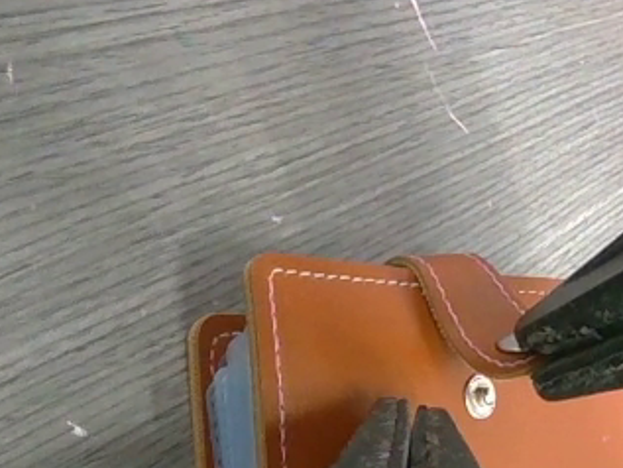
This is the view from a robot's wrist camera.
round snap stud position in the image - (482, 400)
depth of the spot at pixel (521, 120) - 23.3 cm.
